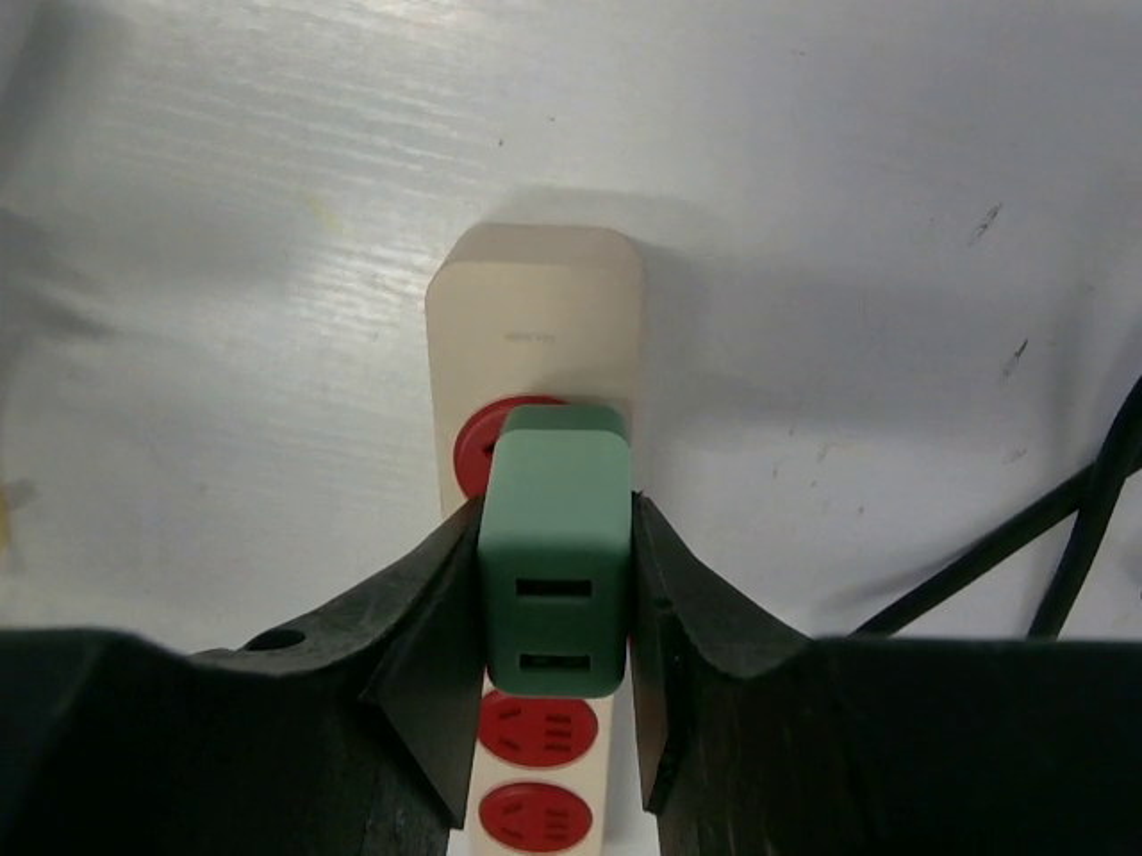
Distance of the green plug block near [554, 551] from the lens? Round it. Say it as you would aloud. twelve centimetres
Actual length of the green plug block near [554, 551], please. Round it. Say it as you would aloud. six centimetres
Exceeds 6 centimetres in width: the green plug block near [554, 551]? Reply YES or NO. NO
